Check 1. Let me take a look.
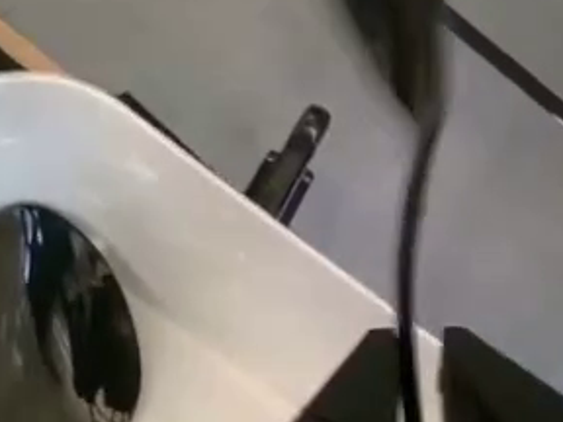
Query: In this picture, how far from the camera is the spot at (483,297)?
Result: 1.24 meters.
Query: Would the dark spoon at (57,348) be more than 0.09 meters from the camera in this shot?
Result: Yes.
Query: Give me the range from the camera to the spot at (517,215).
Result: 1.36 meters.
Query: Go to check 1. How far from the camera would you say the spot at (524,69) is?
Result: 1.58 meters.
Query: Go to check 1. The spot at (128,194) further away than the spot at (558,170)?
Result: No.
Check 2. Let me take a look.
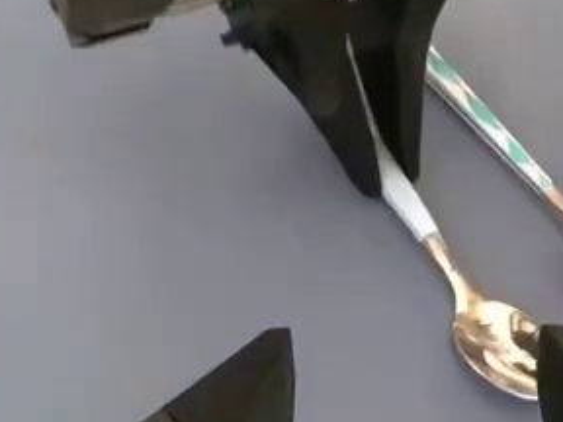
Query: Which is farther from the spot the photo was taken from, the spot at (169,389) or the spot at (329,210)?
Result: The spot at (329,210).
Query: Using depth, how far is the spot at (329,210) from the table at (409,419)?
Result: 0.09 meters.
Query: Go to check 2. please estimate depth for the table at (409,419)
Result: 0.20 meters.
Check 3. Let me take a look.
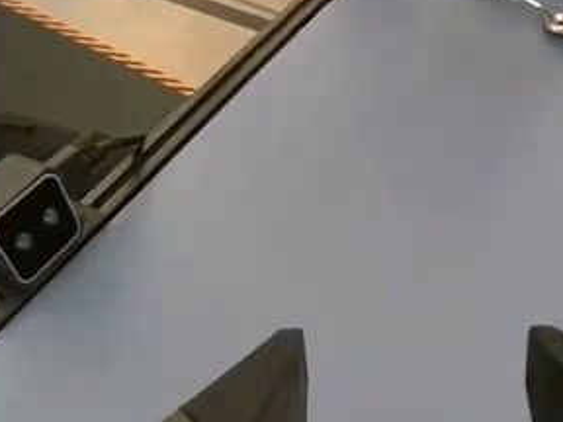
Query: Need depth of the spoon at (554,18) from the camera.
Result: 0.50 meters.
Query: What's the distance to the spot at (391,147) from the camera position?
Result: 0.40 meters.
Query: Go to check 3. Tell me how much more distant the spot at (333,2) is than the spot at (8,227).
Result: 0.22 meters.
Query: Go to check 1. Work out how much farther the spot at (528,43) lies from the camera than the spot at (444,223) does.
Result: 0.33 meters.
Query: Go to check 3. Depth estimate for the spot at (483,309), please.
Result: 0.32 meters.
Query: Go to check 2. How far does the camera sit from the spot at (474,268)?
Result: 0.23 meters.
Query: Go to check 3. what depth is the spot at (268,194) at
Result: 0.38 meters.
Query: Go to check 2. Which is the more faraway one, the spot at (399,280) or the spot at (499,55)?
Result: The spot at (499,55).
